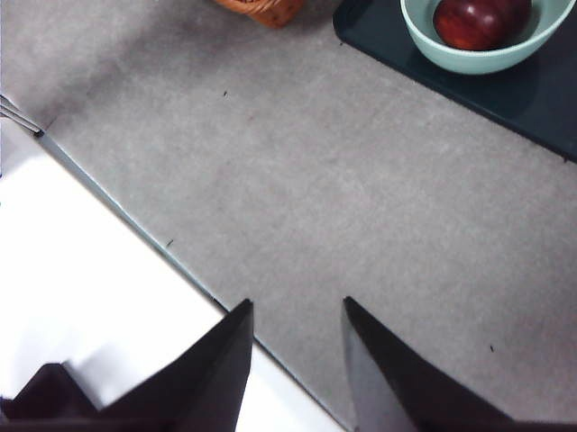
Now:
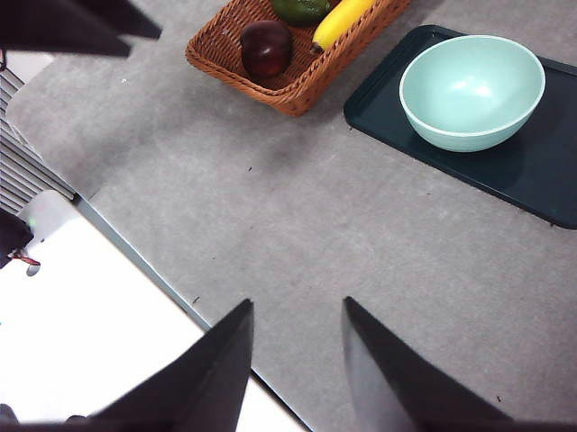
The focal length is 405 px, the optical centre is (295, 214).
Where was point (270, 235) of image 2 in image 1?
[249, 171]
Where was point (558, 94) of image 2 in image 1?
out of view
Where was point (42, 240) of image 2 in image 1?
out of view
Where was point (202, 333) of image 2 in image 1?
[178, 278]
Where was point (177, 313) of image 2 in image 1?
[150, 257]
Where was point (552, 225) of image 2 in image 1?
[565, 161]
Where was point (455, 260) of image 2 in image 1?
[454, 200]
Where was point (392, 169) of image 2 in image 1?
[388, 94]
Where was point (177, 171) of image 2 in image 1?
[142, 96]
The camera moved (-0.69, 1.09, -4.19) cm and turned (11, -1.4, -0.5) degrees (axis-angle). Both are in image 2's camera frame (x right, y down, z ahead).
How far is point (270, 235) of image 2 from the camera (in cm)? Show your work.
In image 1: (249, 171)
Lens distortion: small
With the camera's turn undone = (249, 171) rotated by (-11, 1.4, 0.5) degrees = (259, 249)
Disparity in y = 249 - 235 = 14 px
Pixels from centre = 249 - 214 = 35 px
Depth = (focal length * move down - pixels from centre * move ahead) / disparity = (405 * 1.09 - 35 * (-4.19)) / 14 = (441.45 - (-146.65)) / 14 = 588.1 / 14 = 42.0 cm
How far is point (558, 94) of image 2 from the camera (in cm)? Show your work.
In image 1: out of view, so can't triangulate
Depth: about 39.7 cm
